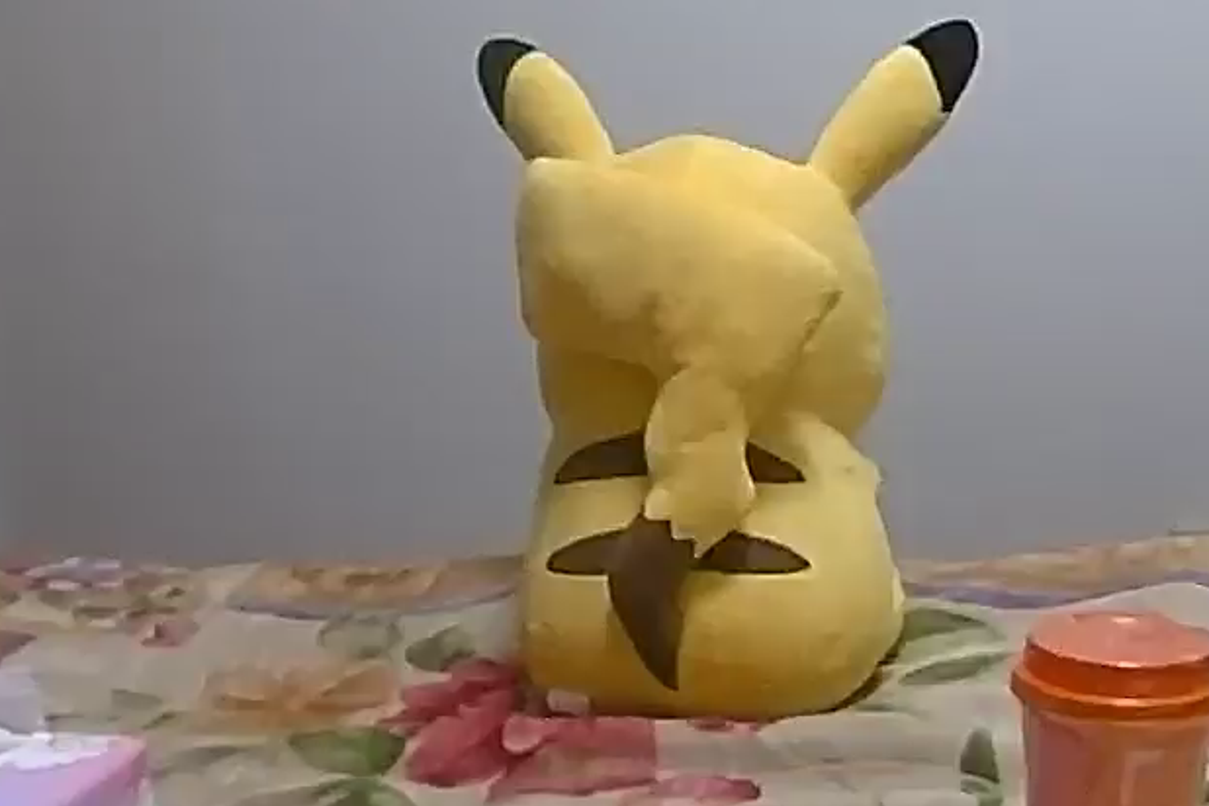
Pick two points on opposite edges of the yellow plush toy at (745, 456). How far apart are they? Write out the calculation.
Actual size ≈ 35.4 cm
Edge pixels: (732, 141), (756, 716)
Size in pixels = √((756 - 732)² + (716 - 141)²) = 576 px
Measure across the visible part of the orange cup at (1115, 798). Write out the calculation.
Actual size ≈ 6.4 cm
Edge pixels: (1028, 798), (1200, 798)
Size in pixels = 1200 - 1028 = 172 px
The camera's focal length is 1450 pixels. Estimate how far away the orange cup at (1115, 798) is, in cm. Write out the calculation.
Depth = focal length × actual size / size in pixels = 1450 × 6.4 / 172 = 54.0 cm
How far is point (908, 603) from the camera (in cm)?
106.7
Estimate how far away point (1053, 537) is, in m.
1.87
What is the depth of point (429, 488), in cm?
193.2
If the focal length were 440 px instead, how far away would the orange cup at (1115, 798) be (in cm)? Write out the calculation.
Depth = focal length × actual size / size in pixels = 440 × 6.4 / 172 = 16.4 cm
